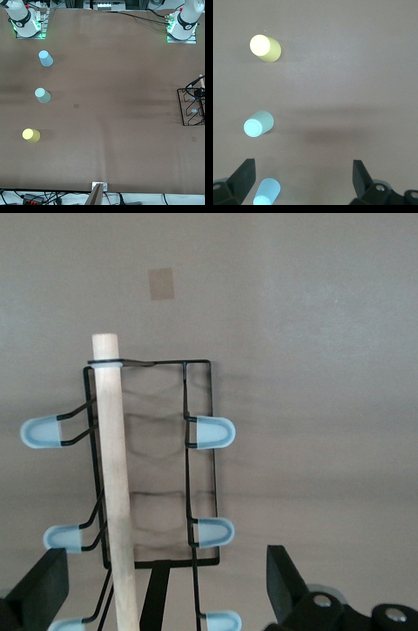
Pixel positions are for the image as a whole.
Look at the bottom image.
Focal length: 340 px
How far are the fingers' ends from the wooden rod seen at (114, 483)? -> The gap is 5.1 cm.
